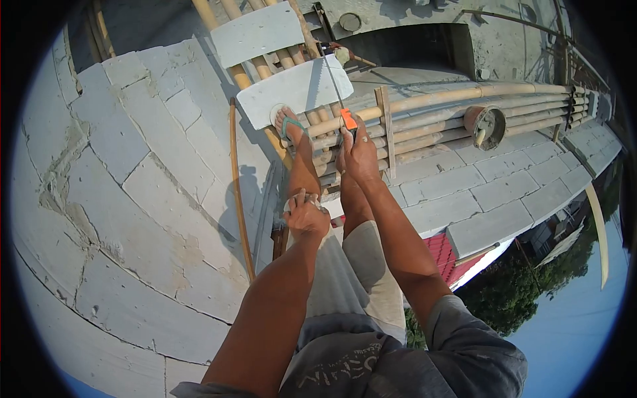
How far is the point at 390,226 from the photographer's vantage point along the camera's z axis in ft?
1.251

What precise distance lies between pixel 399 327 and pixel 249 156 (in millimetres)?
1205

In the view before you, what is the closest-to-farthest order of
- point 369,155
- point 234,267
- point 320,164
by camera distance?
1. point 369,155
2. point 234,267
3. point 320,164

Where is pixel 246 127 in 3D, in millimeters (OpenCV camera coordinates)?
(-528, -513, 1260)

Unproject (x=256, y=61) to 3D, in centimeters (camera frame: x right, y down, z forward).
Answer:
(-28.6, -59.5, 67.7)

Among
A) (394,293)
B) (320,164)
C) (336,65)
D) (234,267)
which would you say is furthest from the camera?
(320,164)

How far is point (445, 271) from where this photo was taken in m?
3.050

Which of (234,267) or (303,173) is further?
(234,267)

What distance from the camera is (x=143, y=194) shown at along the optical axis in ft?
1.500

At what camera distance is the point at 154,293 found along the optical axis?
393mm

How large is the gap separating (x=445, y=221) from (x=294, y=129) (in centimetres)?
89.9

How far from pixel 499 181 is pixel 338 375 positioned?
1390 millimetres

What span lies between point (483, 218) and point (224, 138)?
4.938 feet

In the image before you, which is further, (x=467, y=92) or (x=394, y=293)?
(x=467, y=92)

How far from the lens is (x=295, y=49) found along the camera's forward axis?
0.658m

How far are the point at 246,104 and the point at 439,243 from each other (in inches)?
113.81

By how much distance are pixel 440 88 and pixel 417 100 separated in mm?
1766

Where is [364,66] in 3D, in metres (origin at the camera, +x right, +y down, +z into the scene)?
(0.671, -2.260, 2.809)

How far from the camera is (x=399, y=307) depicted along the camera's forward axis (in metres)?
0.472

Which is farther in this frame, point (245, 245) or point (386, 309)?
point (245, 245)

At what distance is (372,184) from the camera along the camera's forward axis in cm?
43.1

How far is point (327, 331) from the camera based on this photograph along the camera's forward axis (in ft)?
1.426

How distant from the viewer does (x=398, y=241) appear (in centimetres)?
36.7
